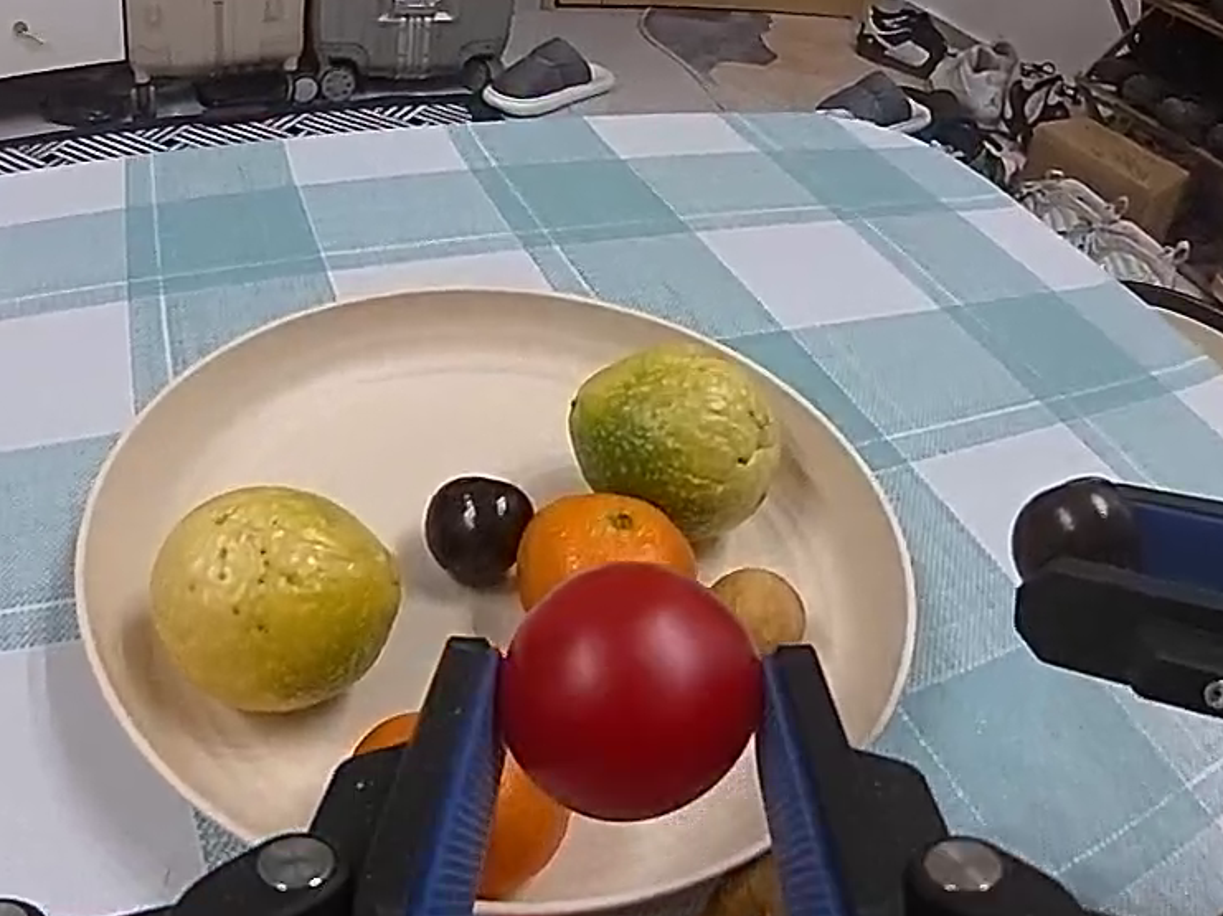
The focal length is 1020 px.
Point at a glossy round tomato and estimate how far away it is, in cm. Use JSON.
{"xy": [629, 690], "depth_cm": 11.2}
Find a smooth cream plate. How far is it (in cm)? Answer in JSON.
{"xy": [832, 530], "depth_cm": 30.2}
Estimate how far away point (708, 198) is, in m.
0.506
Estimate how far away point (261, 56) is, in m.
1.657
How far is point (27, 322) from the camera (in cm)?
34.7
